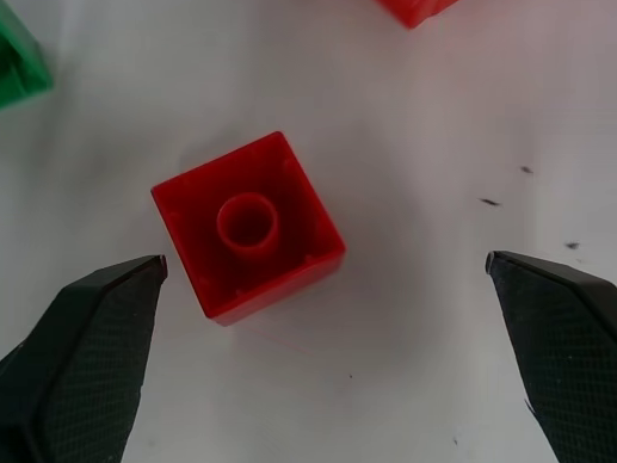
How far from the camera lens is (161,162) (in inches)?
5.23

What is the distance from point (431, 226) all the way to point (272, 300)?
0.161ft

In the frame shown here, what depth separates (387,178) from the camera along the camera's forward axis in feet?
0.438

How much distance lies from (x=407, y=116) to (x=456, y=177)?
23 mm

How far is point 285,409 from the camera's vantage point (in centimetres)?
11.5

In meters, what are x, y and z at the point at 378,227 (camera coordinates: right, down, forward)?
(0.019, -0.001, 0.129)

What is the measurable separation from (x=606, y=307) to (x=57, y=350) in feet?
0.259

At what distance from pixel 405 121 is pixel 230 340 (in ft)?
0.261

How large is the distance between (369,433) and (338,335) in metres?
0.025

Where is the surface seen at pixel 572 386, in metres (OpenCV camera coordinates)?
(0.041, 0.024, 0.074)

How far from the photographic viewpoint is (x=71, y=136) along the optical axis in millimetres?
135

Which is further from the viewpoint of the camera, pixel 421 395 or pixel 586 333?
pixel 421 395

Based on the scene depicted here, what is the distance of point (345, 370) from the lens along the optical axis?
0.119 m

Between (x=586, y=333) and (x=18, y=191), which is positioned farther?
(x=18, y=191)

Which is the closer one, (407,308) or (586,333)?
(586,333)

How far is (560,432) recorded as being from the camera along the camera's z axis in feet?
0.251

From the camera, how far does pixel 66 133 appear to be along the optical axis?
0.445 ft

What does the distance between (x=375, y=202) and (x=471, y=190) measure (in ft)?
0.092

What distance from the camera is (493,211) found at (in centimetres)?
13.2

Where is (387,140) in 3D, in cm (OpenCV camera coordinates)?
(2.3, -2.7, 13.7)

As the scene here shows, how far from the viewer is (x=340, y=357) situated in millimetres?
119
